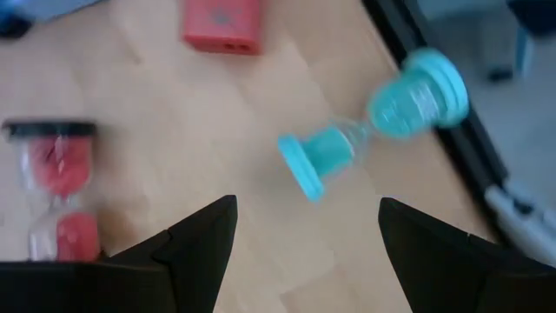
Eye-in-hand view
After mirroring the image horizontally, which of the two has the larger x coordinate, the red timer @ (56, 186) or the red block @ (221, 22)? the red timer
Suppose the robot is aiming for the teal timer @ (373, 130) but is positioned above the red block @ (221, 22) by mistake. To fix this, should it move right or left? right
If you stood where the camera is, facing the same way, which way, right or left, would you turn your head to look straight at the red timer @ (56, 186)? left
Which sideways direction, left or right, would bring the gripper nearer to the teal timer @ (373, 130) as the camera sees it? right
